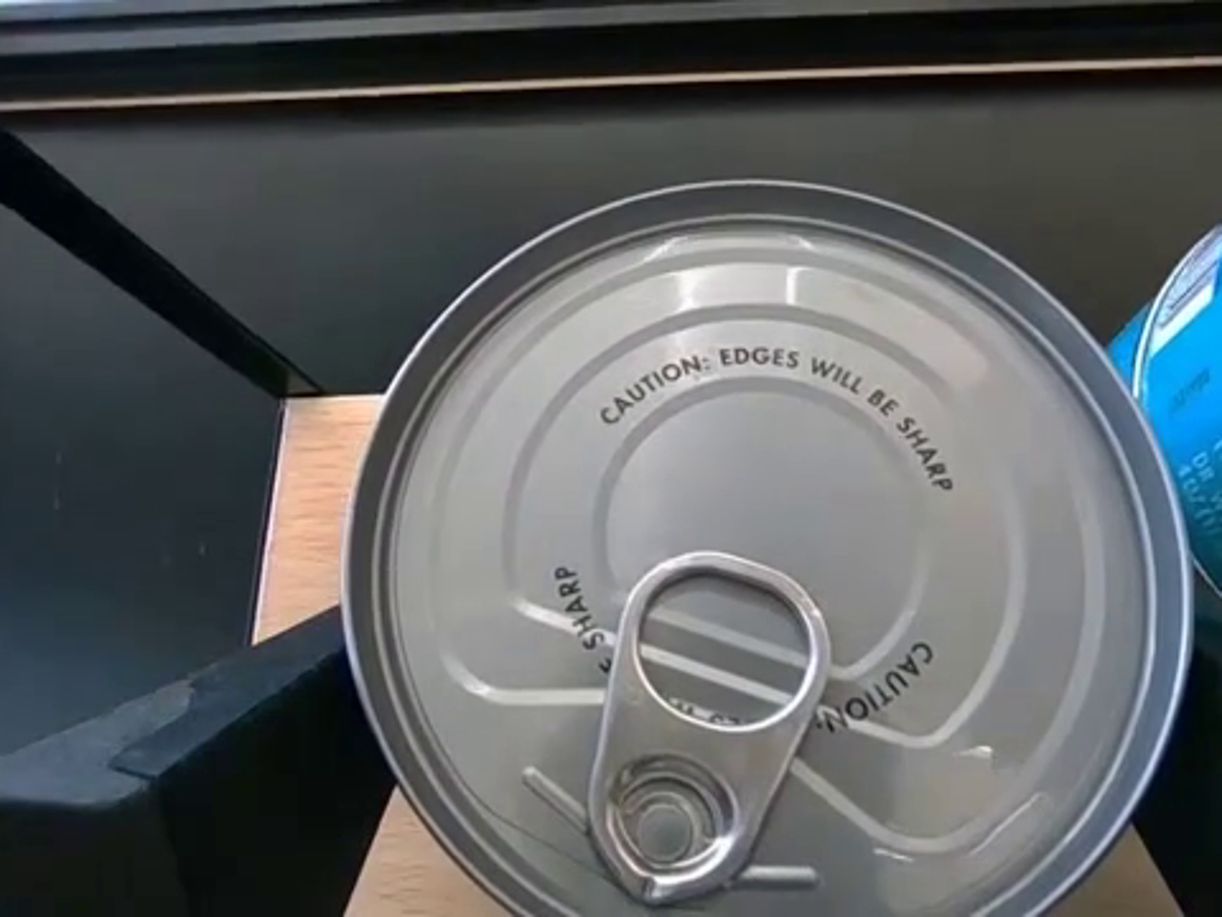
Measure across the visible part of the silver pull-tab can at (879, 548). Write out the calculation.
Physical size ≈ 8.2 cm
Opposite edges: (347, 548), (1185, 548)
Size in pixels = 1185 - 347 = 838 px
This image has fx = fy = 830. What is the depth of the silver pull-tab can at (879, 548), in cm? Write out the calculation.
Distance from the camera = focal length × physical size / size in pixels = 830 × 8.2 / 838 = 8.1 cm
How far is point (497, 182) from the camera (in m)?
0.230
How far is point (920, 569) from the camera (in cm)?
8.2
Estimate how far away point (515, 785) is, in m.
0.076
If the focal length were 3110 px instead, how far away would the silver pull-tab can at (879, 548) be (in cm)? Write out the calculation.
Distance from the camera = focal length × physical size / size in pixels = 3110 × 8.2 / 838 = 30.4 cm
